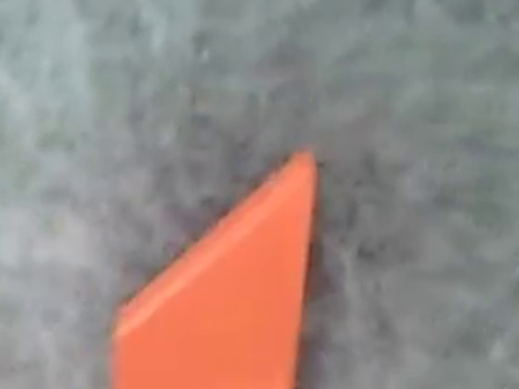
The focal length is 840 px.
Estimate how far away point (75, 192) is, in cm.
12.0
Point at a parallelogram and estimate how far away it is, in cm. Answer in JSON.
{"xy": [214, 384], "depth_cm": 12.0}
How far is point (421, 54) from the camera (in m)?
0.110
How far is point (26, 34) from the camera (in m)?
0.111
